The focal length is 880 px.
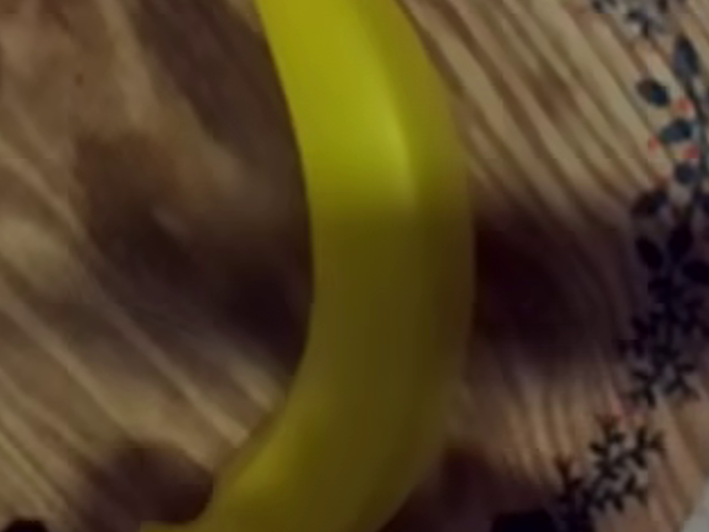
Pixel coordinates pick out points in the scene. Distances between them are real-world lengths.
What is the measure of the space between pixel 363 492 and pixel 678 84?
4.57 inches

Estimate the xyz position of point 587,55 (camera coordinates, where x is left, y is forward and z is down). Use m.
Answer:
(-0.054, 0.191, -0.048)

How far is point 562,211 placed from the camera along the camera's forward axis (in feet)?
0.648

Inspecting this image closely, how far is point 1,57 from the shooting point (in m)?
0.213

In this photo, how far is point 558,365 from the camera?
0.203 metres

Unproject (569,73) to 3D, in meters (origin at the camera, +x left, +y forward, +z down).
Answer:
(-0.049, 0.193, -0.044)

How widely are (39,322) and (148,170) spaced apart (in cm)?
5.2

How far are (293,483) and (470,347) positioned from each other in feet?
0.171

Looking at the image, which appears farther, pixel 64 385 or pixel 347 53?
pixel 64 385

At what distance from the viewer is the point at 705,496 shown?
0.682ft

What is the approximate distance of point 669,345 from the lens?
19.6 centimetres

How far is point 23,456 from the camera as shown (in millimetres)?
229

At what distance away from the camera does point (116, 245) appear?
21.7 centimetres

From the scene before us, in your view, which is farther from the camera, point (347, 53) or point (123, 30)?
point (123, 30)

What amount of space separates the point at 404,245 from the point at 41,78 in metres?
0.107

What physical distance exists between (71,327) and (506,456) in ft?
0.381

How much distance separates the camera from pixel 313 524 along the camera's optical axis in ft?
0.640

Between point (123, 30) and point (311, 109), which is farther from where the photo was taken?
point (123, 30)

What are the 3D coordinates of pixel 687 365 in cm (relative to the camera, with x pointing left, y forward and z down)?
(-7.9, 19.6, 2.3)

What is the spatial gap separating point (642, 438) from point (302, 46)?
12.0 cm

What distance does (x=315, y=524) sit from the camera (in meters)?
0.195
